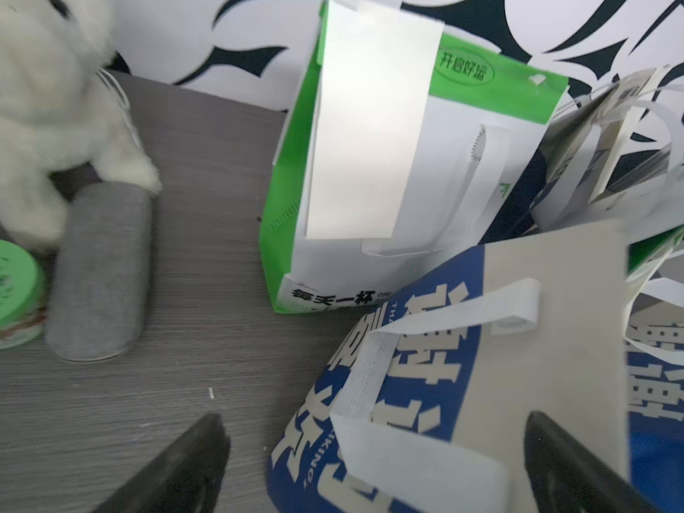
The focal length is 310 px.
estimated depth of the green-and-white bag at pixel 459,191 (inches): 9.4
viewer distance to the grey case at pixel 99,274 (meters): 0.248
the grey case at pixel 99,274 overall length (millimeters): 152
